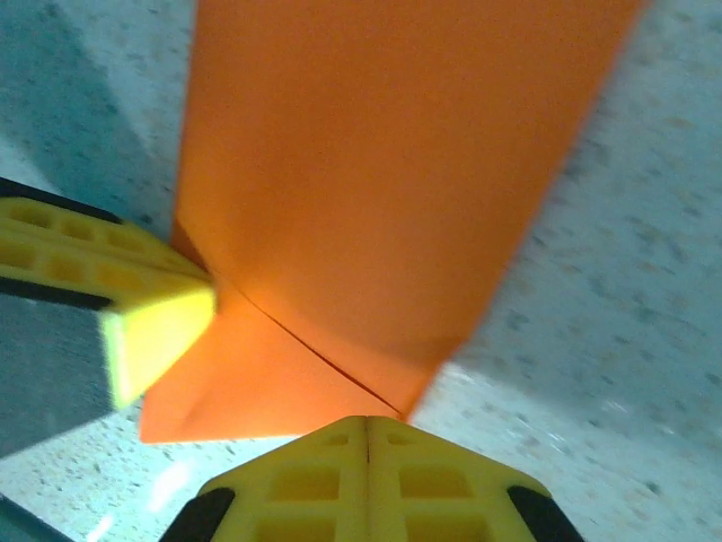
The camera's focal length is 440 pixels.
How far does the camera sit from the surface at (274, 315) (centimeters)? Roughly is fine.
13 cm from the camera.

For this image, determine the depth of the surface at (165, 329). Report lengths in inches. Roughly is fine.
Somewhere near 5 in.

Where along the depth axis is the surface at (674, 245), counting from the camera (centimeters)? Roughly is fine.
That's 8 cm.

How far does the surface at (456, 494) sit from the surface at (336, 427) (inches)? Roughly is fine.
I get 1 in.

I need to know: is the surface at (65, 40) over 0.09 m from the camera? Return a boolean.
True

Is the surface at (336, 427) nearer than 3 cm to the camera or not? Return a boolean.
False

